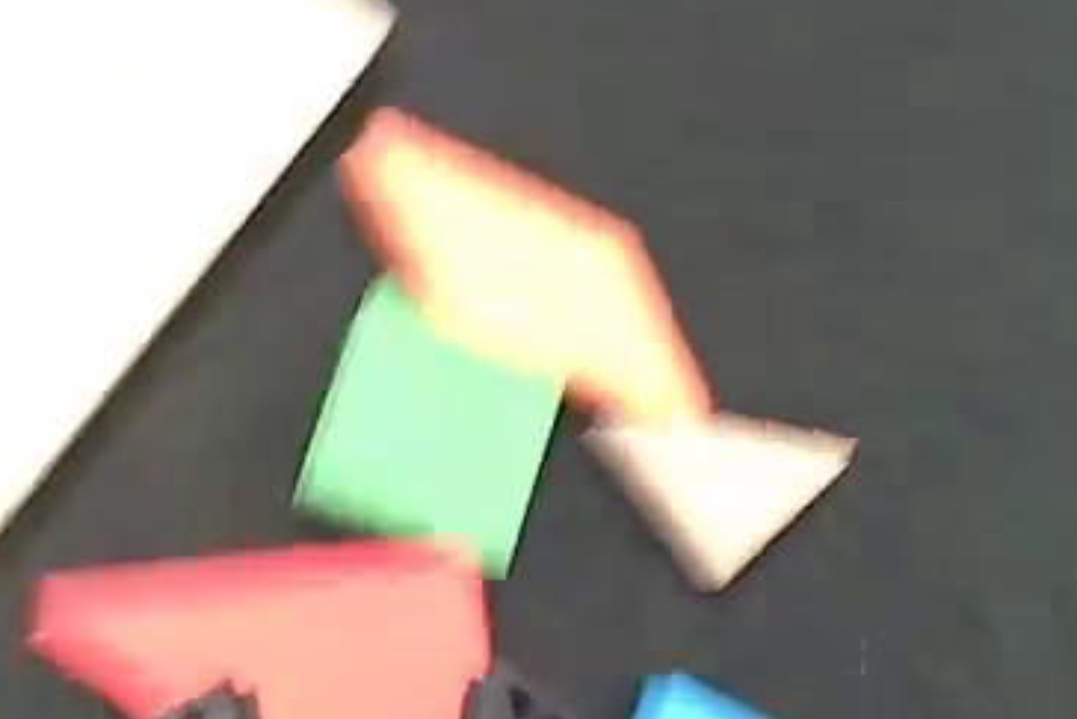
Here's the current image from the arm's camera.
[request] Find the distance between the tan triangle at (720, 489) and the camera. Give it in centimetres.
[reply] It's about 22.1cm away.
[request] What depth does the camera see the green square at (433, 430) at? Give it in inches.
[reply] Close to 8.0in.
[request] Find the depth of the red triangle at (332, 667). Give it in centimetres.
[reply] Depth: 19.2cm.
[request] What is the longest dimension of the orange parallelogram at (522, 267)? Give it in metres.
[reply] Around 0.065m, longest side.
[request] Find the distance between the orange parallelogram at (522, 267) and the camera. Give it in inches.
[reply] Looks like 8.3in.
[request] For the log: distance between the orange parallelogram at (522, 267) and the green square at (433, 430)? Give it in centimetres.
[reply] Estimated: 3.1cm.
